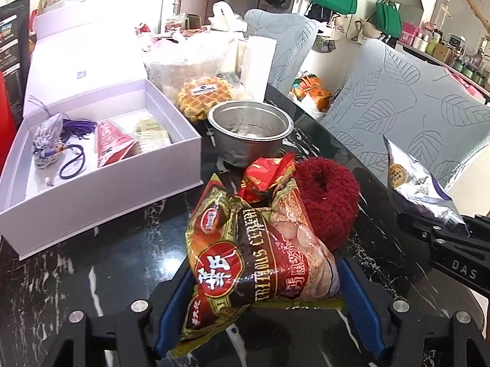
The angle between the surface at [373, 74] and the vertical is 20 deg.
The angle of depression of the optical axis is 41 deg.
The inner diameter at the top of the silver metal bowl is 0.090 m.
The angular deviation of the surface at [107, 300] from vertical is 90 deg.
